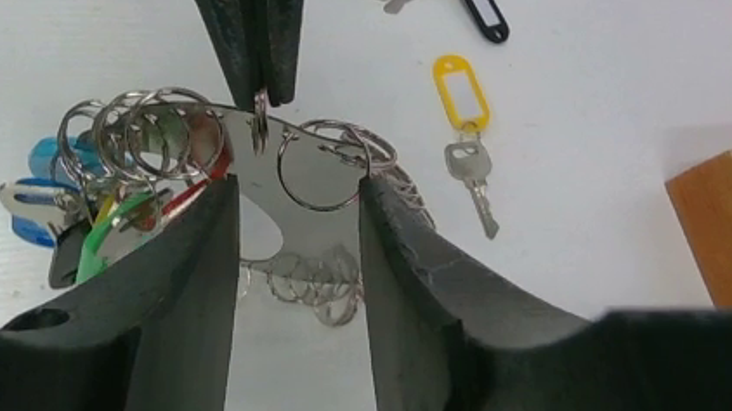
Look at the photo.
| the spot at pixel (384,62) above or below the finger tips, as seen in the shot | Above. |
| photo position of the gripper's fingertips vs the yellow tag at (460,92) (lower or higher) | Lower. |
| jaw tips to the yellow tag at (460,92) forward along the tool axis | 16cm. |
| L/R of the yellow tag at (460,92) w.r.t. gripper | Right. |
